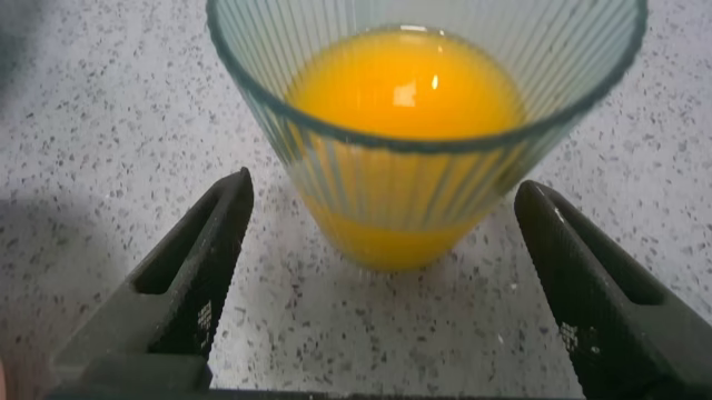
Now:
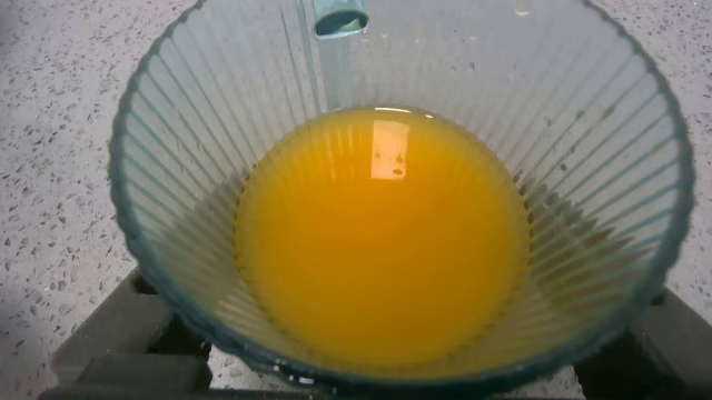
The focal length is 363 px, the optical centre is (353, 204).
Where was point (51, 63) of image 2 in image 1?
[98, 5]
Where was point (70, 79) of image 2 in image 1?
[116, 19]
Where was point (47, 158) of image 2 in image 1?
[100, 88]
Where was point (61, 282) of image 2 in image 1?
[119, 191]
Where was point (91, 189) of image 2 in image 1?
[140, 115]
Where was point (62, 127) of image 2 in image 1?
[112, 61]
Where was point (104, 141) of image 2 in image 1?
[149, 74]
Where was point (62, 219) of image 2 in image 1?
[117, 140]
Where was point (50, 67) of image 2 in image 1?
[98, 8]
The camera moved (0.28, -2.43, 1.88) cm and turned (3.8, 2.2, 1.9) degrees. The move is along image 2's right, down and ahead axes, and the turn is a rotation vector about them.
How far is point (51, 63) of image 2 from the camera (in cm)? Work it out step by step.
Same point in image 1: (98, 5)
Lens distortion: small
Corrected for the turn = (98, 5) rotated by (-3.8, -2.2, -1.9) degrees = (79, 39)
Parallax in x = 79 - 51 = 28 px
Pixels from centre = 79 - 353 = -274 px
Depth = (focal length * move right - pixels from centre * move ahead) / parallax = (363 * 0.28 - (-274) * 1.88) / 28 = (101.64 - (-515.12)) / 28 = 616.76 / 28 = 22.0 cm
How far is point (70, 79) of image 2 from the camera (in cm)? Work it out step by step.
Same point in image 1: (116, 19)
Lens distortion: small
Corrected for the turn = (116, 19) rotated by (-3.8, -2.2, -1.9) degrees = (98, 52)
Parallax in x = 98 - 70 = 28 px
Pixels from centre = 98 - 353 = -255 px
Depth = (focal length * move right - pixels from centre * move ahead) / parallax = (363 * 0.28 - (-255) * 1.88) / 28 = (101.64 - (-479.4)) / 28 = 581.04 / 28 = 20.8 cm
